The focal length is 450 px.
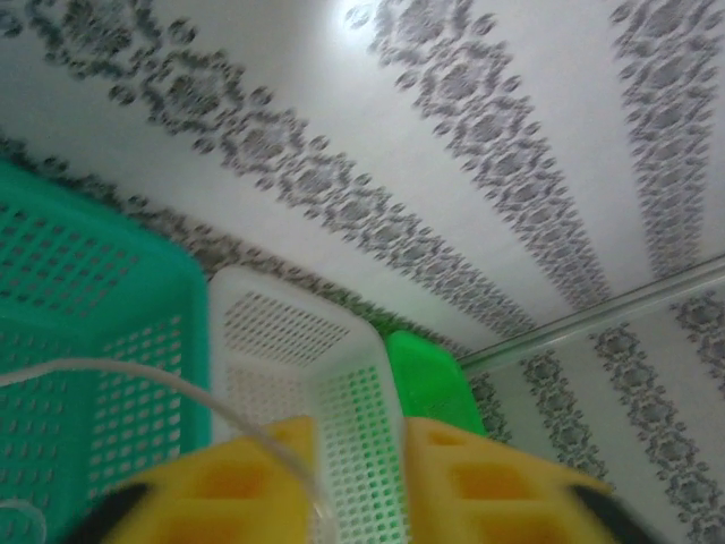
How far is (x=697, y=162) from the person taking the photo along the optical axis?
1.537 ft

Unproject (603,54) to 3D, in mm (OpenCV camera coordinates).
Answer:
(179, -159, 317)

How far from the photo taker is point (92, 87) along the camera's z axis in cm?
25.4

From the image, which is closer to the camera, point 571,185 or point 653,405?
point 571,185

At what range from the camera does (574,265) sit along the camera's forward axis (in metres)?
0.630

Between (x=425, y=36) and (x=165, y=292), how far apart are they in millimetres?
257

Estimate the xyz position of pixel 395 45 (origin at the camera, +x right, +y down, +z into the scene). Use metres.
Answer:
(0.025, -0.142, 0.275)

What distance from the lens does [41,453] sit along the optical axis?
0.295 meters

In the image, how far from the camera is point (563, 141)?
39.0cm

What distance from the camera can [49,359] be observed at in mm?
323

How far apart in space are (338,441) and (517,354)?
1.545ft

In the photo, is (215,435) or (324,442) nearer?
(215,435)

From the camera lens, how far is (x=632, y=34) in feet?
1.009

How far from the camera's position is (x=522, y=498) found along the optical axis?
0.227ft

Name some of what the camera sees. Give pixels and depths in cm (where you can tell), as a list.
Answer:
- white basket [340,384]: 54.0 cm
- white cable [136,370]

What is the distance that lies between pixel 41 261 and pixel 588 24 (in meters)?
0.401

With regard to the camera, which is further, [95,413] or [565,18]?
[95,413]

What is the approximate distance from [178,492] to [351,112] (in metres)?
0.289
